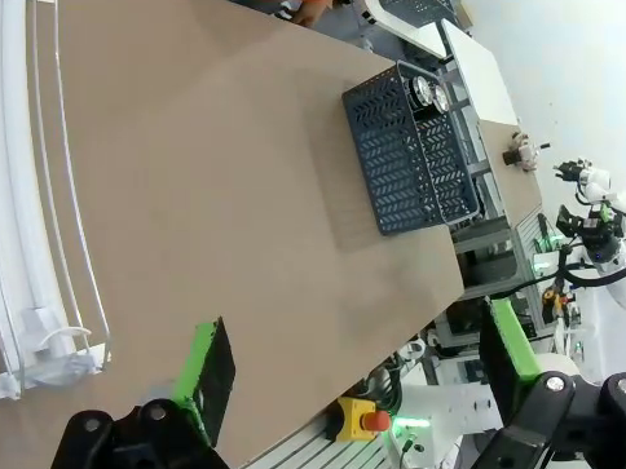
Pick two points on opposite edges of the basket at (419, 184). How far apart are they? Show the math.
Actual span ≈ 27.6 cm
Edges: (386, 69), (431, 225)
Apparent span = √((431 - 386)² + (225 - 69)²) = 162 px
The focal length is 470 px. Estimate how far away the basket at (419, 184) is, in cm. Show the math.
Depth = focal length × actual span / apparent span = 470 × 27.6 / 162 = 80.1 cm
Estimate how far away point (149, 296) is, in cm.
42.3
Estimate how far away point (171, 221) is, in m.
0.473
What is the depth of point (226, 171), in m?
0.561
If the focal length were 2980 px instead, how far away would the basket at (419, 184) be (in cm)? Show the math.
Depth = focal length × actual span / apparent span = 2980 × 27.6 / 162 = 507.7 cm
